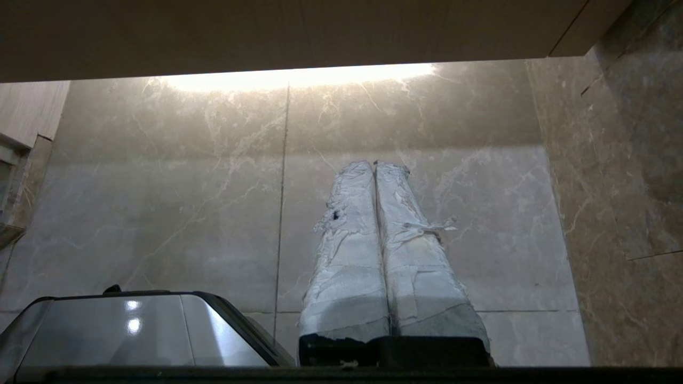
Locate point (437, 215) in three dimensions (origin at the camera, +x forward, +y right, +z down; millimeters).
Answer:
(695, 190, 45)

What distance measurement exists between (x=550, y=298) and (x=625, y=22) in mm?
464

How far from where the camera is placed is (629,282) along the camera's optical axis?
51.1cm

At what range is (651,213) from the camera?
1.538 feet

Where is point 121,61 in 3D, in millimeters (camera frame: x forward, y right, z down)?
(563, -365, -217)

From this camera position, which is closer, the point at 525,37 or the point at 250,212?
the point at 525,37

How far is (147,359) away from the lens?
42.2 centimetres

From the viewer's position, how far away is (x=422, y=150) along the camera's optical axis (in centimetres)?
74.8

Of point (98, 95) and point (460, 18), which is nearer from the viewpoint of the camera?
point (460, 18)

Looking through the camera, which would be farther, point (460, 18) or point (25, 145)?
point (25, 145)

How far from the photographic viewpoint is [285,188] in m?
0.74

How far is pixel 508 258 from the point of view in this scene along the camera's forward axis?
65.4 centimetres

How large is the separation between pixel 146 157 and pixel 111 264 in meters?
0.24

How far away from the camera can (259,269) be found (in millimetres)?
686

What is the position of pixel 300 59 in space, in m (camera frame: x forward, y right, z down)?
(0.568, -0.072, -0.220)

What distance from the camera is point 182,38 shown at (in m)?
0.52

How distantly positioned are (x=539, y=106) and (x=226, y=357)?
0.75 meters

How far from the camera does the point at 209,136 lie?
2.589ft

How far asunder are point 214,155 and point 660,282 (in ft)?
2.65

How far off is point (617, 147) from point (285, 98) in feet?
2.11

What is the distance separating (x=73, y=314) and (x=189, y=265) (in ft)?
0.84
